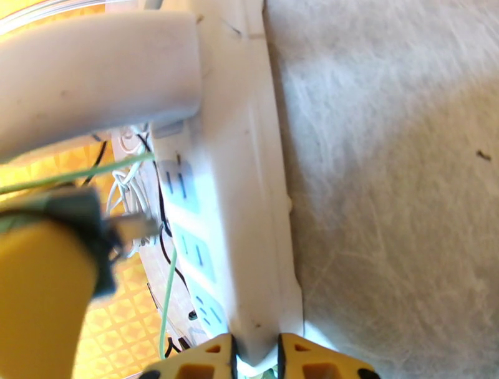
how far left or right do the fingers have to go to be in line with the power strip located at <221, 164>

left: 1.1cm

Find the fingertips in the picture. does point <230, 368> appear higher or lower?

lower

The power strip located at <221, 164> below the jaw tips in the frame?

no

